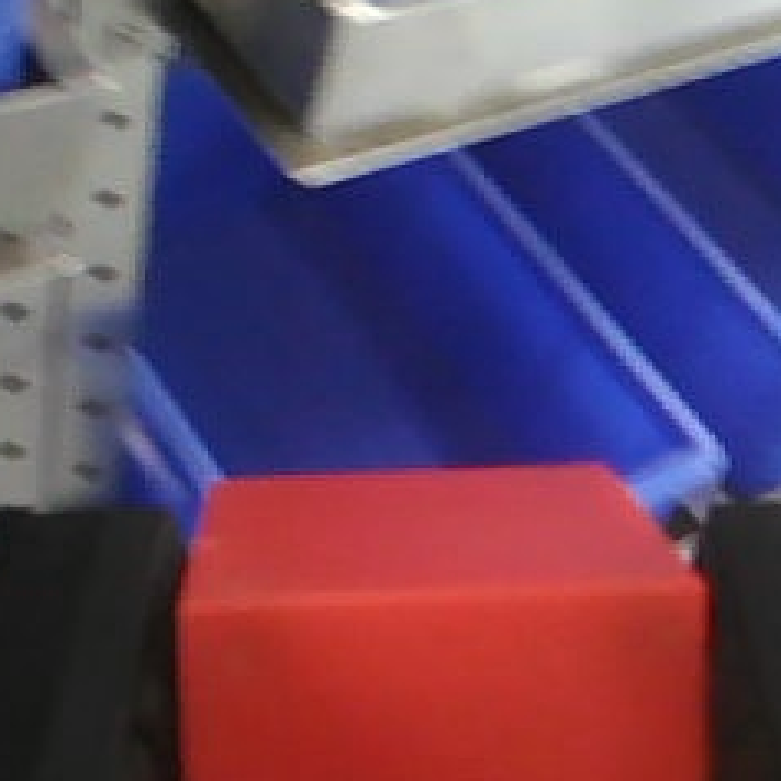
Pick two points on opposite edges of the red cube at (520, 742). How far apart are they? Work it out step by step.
Physical size ≈ 3.3 cm
Edges: (187, 747), (704, 740)
Size in pixels = √((704 - 187)² + (747 - 740)²) = 517 px
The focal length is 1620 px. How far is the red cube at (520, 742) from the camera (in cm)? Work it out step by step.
Distance = focal length · physical size / size in pixels = 1620 · 3.3 / 517 = 10.3 cm
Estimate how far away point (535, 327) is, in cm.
120.8
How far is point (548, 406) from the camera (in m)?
1.20
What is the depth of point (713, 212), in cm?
155.0
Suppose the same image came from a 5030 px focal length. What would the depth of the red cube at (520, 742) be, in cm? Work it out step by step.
Distance = focal length · physical size / size in pixels = 5030 · 3.3 / 517 = 32.1 cm
